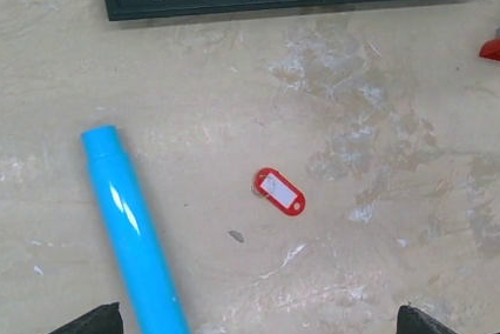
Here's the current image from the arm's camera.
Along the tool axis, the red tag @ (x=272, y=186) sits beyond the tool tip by 22 centimeters.
